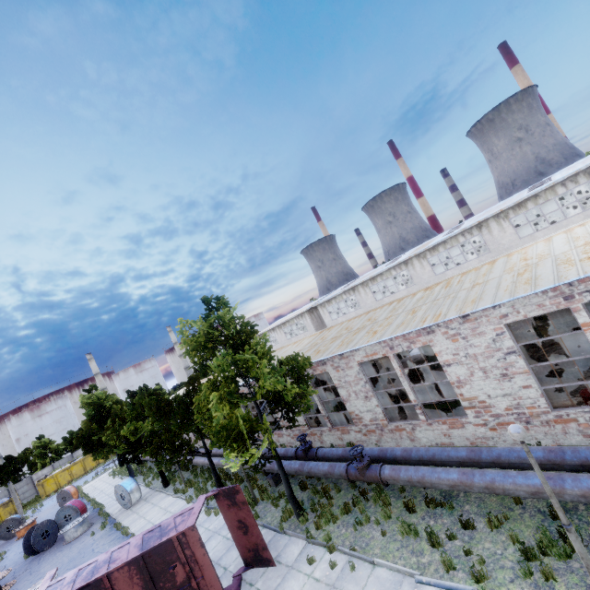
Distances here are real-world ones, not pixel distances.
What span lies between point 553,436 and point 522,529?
3542 mm

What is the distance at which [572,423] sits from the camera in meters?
9.20

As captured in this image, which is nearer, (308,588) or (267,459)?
(308,588)

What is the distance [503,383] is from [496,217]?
2298 centimetres

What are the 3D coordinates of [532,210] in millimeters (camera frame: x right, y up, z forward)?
(42900, 15244, 53312)

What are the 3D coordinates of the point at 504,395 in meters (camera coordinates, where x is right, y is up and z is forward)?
(7.28, -3.47, 10.24)

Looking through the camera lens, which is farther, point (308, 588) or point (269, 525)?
point (269, 525)

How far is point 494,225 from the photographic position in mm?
27516

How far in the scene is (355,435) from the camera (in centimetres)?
1544

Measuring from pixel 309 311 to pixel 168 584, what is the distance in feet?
127

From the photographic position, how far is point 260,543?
409 inches

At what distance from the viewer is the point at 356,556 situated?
9133 mm

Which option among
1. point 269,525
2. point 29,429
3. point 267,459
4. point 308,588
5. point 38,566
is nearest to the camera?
point 308,588

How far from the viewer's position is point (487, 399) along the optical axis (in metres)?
10.7

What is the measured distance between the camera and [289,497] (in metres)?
12.0

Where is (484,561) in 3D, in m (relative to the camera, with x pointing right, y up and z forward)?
(4.67, -6.58, 7.28)

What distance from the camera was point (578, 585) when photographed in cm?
605

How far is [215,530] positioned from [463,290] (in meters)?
16.2

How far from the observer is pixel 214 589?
906 cm

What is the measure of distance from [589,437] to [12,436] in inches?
4214

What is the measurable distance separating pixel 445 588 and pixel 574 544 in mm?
3101

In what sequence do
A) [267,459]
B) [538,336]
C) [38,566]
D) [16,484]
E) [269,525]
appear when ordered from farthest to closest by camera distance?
[16,484], [38,566], [538,336], [269,525], [267,459]

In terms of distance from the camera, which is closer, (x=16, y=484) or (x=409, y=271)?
(x=409, y=271)
